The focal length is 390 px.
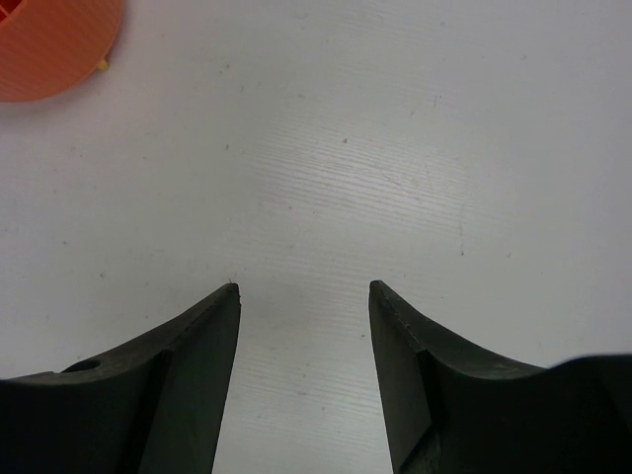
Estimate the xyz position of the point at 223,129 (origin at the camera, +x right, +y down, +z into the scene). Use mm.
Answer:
(-69, -81, 286)

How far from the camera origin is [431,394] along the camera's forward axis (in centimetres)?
6.7

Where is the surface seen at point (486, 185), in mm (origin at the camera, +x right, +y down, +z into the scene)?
(131, -42, 302)

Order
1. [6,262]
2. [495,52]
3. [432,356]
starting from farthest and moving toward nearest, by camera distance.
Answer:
1. [495,52]
2. [6,262]
3. [432,356]

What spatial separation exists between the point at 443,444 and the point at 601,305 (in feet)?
1.061

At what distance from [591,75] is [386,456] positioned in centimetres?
34.1

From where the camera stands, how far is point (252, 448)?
11.66 inches

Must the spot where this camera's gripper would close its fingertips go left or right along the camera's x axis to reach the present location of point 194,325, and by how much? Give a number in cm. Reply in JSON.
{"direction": "left", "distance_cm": 2.7}

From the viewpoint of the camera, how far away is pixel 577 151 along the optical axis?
0.306 meters

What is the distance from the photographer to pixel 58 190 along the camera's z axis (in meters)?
0.279

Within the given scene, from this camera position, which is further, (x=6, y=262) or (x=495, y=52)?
(x=495, y=52)

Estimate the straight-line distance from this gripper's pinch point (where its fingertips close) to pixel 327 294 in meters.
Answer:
0.149

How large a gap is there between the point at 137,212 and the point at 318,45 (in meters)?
0.181

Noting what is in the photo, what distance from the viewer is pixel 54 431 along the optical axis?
0.164 ft

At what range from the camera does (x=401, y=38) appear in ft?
0.961

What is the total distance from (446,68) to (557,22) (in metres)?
0.097

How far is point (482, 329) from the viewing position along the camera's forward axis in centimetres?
30.5

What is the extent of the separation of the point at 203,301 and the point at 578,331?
0.316 m

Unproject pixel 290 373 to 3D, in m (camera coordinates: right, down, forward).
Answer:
(-0.021, 0.102, 0.296)

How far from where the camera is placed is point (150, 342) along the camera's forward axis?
9.0 cm

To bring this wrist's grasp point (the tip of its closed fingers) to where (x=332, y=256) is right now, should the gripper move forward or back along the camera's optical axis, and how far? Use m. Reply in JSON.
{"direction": "forward", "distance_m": 0.146}

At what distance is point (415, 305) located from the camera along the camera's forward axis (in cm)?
30.1

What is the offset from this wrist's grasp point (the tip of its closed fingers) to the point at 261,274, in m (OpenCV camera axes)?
(-0.037, 0.006, 0.143)

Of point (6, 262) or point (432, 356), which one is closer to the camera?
point (432, 356)

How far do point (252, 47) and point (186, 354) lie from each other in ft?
0.849

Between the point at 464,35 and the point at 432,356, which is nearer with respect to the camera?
the point at 432,356

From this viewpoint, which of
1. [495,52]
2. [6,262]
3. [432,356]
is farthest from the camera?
[495,52]
